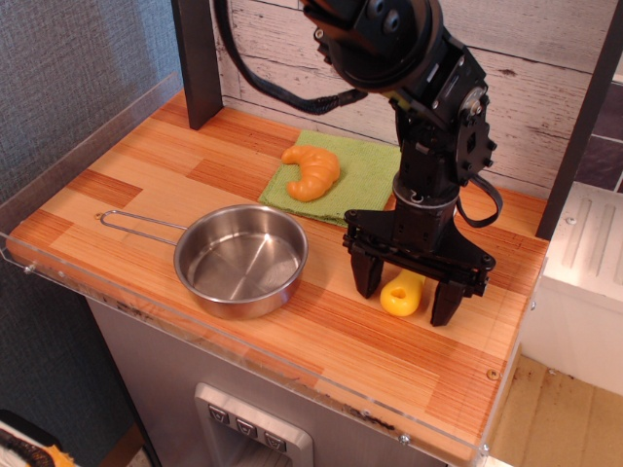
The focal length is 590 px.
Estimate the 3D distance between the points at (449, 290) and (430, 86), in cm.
15.2
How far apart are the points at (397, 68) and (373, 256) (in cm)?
18.6
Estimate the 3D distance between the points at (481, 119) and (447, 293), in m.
0.12
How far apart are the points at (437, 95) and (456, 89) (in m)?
0.01
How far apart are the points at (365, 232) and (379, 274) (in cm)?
4.9
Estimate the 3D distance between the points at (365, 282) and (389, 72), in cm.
20.8
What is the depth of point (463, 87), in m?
0.29
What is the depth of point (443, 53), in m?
0.27
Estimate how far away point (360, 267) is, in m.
0.41
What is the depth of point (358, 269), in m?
0.42
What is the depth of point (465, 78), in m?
0.29
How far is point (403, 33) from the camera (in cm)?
23.4
